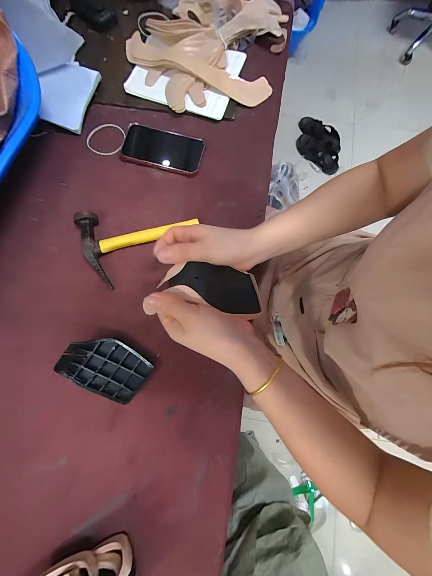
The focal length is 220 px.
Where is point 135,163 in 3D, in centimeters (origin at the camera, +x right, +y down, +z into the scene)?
(-15.2, -23.4, 41.7)

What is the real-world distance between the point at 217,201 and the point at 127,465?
1.456 ft

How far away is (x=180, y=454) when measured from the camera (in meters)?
0.330

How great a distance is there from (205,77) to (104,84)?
0.200m

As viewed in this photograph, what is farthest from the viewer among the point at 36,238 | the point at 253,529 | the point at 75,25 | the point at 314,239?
the point at 253,529

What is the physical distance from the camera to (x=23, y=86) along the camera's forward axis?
1.149 ft

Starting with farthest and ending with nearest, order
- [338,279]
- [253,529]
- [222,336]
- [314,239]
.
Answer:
[253,529]
[338,279]
[314,239]
[222,336]

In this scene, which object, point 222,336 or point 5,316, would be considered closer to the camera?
point 222,336

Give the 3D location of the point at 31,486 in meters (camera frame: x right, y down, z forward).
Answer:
(-0.265, 0.285, 0.318)

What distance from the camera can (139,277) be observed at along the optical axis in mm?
381

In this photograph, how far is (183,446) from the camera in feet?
1.092

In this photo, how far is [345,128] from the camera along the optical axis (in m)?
1.390

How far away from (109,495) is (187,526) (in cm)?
11.9

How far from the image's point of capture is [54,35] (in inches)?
14.61

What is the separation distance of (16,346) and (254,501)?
804 millimetres

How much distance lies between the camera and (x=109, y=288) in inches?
14.65

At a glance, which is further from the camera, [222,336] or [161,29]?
[161,29]

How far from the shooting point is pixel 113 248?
1.225ft

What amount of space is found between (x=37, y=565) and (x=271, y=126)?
0.787m

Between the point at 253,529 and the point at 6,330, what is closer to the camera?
the point at 6,330

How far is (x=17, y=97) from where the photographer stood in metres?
0.356

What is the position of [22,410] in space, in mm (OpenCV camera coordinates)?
(-300, 189, 344)

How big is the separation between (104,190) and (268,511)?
1001 mm
